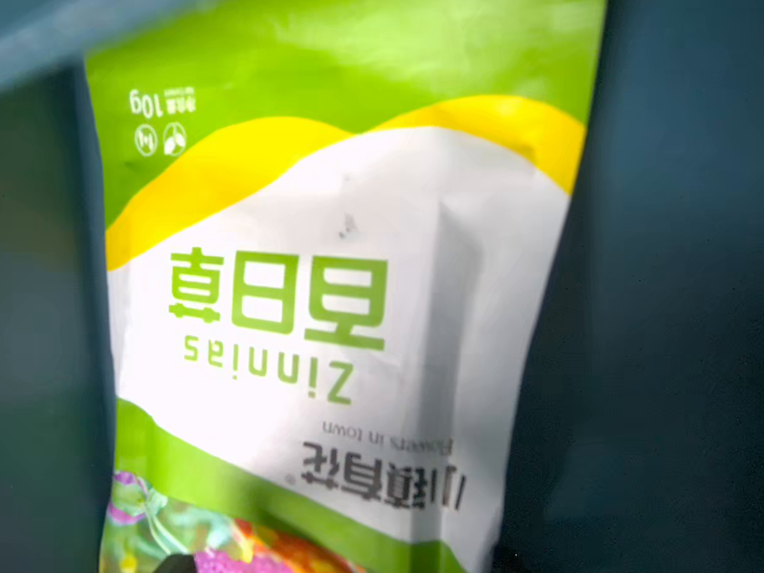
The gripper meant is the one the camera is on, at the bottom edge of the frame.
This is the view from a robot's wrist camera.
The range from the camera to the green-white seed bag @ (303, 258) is nine centimetres.
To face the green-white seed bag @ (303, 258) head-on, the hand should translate zero centimetres to the left and six centimetres up.
